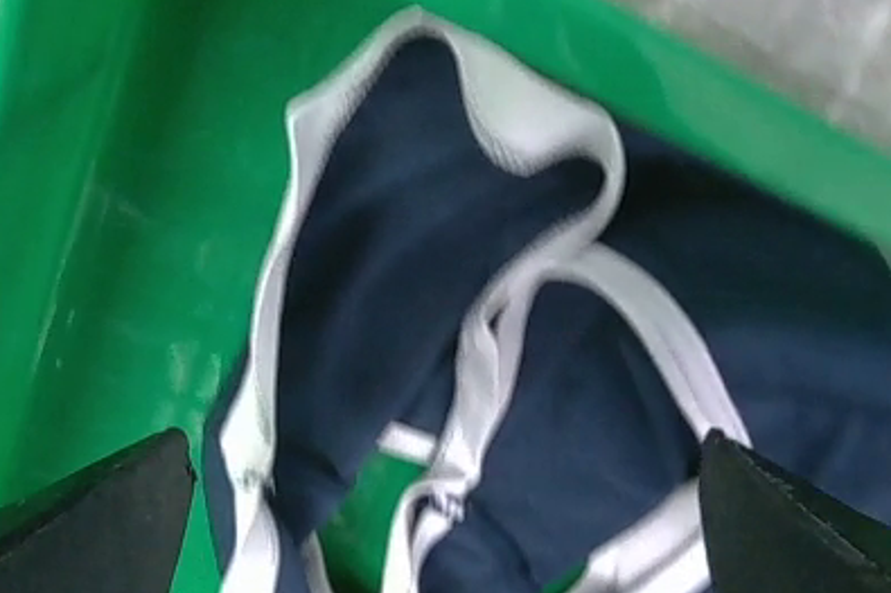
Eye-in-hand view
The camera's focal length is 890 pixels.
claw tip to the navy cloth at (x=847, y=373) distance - 3 in
